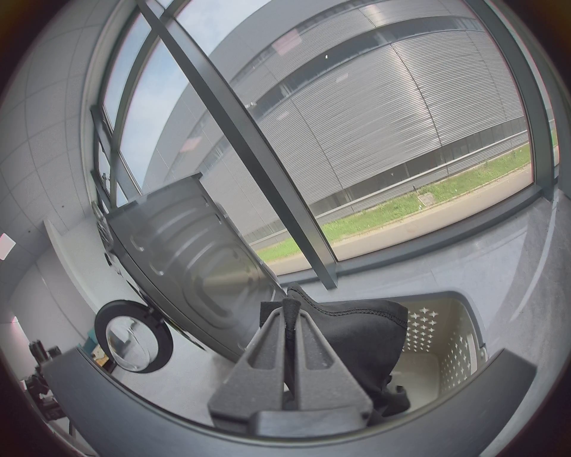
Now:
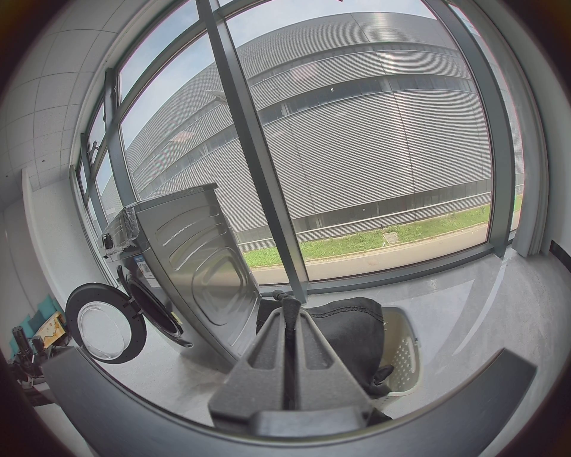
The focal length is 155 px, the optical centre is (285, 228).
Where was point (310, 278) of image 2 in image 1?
[340, 258]
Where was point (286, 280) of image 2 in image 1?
[310, 266]
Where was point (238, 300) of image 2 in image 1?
[250, 295]
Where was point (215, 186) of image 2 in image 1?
[200, 175]
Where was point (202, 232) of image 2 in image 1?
[189, 227]
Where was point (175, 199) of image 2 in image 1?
[151, 199]
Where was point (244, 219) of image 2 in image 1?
[249, 205]
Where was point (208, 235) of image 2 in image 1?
[197, 229]
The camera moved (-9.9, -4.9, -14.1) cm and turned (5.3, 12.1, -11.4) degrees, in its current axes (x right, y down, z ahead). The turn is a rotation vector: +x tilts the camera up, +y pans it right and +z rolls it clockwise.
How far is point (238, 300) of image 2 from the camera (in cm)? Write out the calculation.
Match in image 1: (250, 295)
Lens distortion: too large to triangulate
Depth ≈ 62.3 cm
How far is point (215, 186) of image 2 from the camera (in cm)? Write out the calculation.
Match in image 1: (200, 175)
Lens distortion: too large to triangulate
Depth ≈ 63.8 cm
